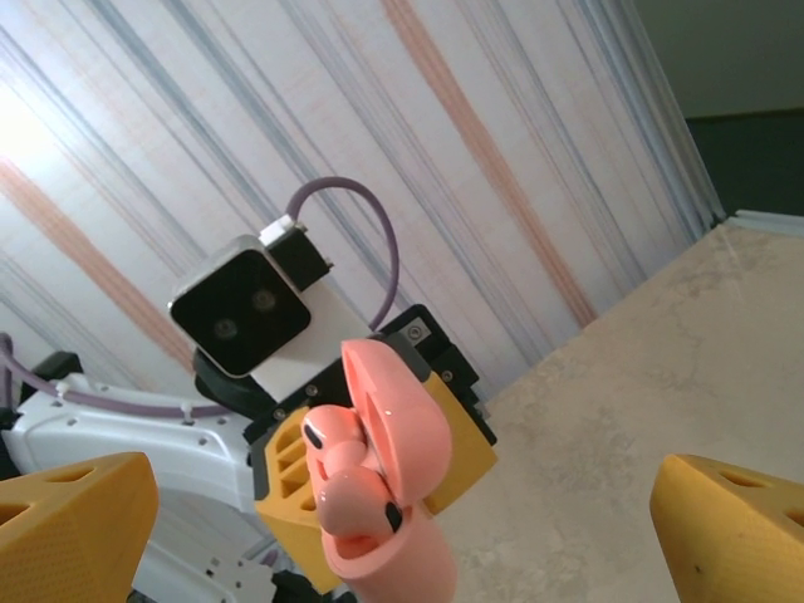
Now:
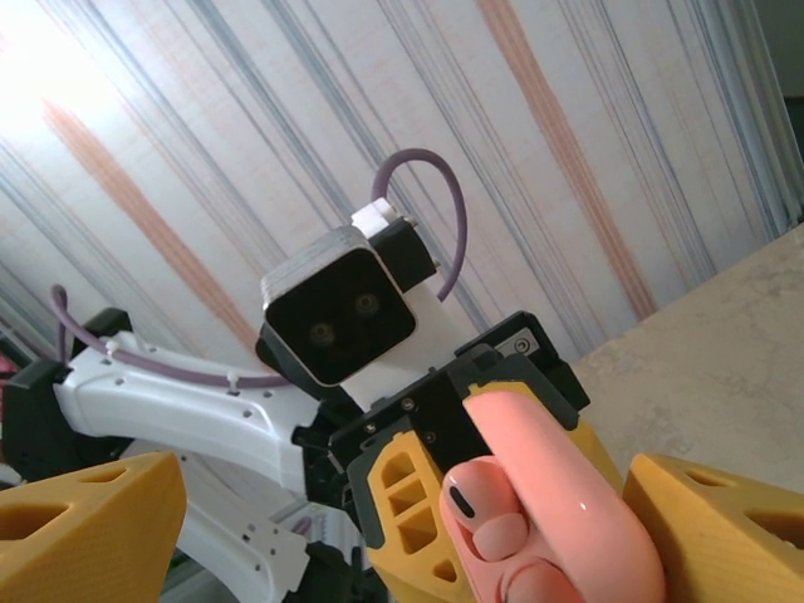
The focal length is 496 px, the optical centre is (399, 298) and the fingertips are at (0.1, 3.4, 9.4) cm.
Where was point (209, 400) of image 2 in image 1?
[163, 432]
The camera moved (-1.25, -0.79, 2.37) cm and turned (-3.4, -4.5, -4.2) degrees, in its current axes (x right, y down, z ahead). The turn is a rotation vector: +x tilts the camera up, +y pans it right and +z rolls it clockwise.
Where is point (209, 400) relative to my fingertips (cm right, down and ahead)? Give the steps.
Same point in image 1: (163, 432)
Lens distortion: small
Without the rotation = (163, 432) rotated by (3.4, 4.5, 4.2) degrees = (204, 382)
Shift in y = 382 - 400 = -18 px
Pixels from centre = 382 - 298 = 84 px
Depth = (focal length * move down - pixels from centre * move ahead) / shift = (496 * (-0.79) - 84 * 2.37) / (-18) = (-391.84 - 199.08) / (-18) = -590.92 / (-18) = 32.8 cm
Right of the camera = (x - centre x) * depth / focal length = (209 - 399) * 32.8 / 496 = -12.6 cm
Down from the camera = (y - centre y) * depth / focal length = (400 - 298) * 32.8 / 496 = 6.7 cm
From the fingertips = (right, down, depth) - fingertips = (-12.6, 6.7, 32.8) - (0.1, 3.4, 9.4) = (-12.7, 3.3, 23.4) cm
Between the fingers? no
